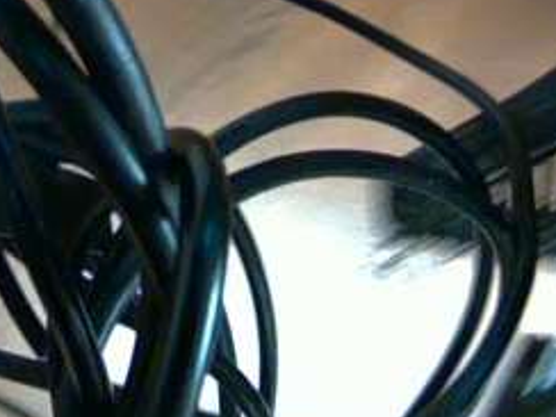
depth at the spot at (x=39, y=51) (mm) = 83
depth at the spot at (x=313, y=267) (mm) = 482
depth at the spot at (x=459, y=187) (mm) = 166
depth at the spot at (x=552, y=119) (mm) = 169
